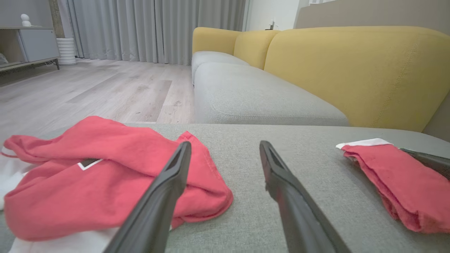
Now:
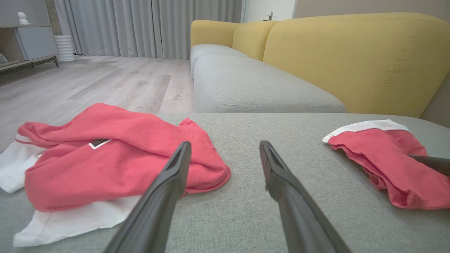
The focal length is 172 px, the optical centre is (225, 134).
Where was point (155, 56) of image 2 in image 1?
[156, 61]
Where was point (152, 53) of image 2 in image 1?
[153, 59]
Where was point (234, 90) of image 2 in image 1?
[236, 99]
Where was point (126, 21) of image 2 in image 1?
[129, 26]
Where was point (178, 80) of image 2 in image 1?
[179, 86]
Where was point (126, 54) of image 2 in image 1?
[128, 58]
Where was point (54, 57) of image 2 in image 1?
[55, 60]
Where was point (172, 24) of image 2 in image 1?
[174, 31]
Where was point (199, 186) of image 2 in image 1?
[199, 213]
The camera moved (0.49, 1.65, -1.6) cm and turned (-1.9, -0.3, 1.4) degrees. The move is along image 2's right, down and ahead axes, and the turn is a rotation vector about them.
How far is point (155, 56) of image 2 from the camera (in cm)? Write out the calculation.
Match in image 1: (156, 61)
Lens distortion: small
Corrected for the turn = (156, 61) rotated by (1.9, 0.3, -1.4) degrees = (154, 56)
Parallax in x = 154 − 155 = -1 px, too small to triangulate
Estimated depth ≈ 323.1 cm
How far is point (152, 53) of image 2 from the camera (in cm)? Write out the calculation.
Match in image 1: (153, 59)
Lens distortion: small
Corrected for the turn = (153, 59) rotated by (1.9, 0.3, -1.4) degrees = (151, 54)
Parallax in x = 151 − 152 = -1 px, too small to triangulate
Estimated depth ≈ 320.0 cm
